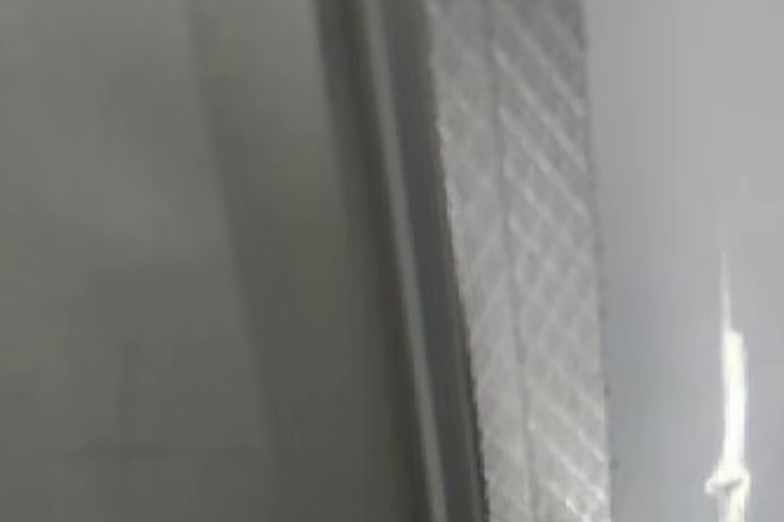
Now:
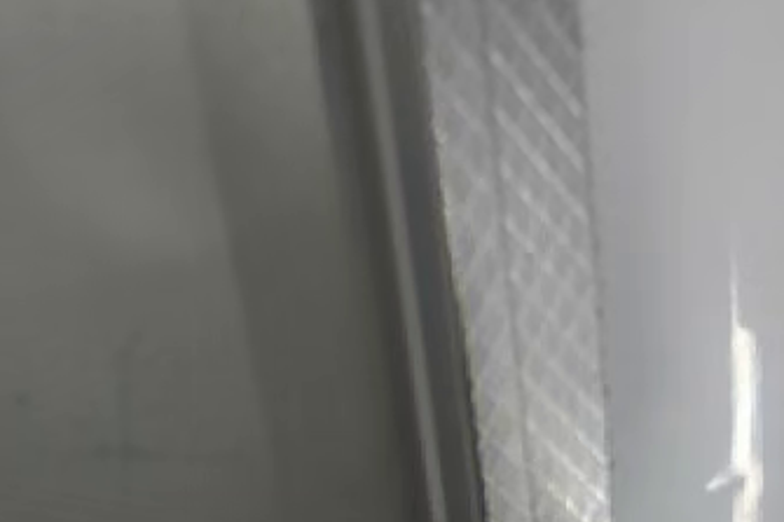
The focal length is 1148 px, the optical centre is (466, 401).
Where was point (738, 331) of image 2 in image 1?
[729, 335]
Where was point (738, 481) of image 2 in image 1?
[733, 482]
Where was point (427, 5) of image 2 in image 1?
[426, 6]
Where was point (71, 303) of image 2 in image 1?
[70, 303]
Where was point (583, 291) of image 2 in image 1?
[581, 292]
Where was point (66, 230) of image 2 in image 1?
[65, 230]
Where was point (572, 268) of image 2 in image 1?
[570, 268]
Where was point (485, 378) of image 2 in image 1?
[483, 378]
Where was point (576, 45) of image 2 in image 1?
[574, 47]
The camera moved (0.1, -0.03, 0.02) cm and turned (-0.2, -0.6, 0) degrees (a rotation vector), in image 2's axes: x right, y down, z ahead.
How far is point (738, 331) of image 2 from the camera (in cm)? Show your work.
Match in image 1: (729, 335)
Lens distortion: small
Corrected for the turn = (729, 335) rotated by (0.2, 0.6, 0) degrees = (742, 331)
Shift in x = 742 − 738 = 4 px, too small to triangulate
Depth by eye ≈ 12.3 cm
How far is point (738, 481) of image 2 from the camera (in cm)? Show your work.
Match in image 1: (733, 482)
Lens distortion: small
Corrected for the turn = (733, 482) rotated by (0.2, 0.6, 0) degrees = (746, 478)
Shift in x = 746 − 738 = 8 px, too small to triangulate
Depth by eye ≈ 12.9 cm
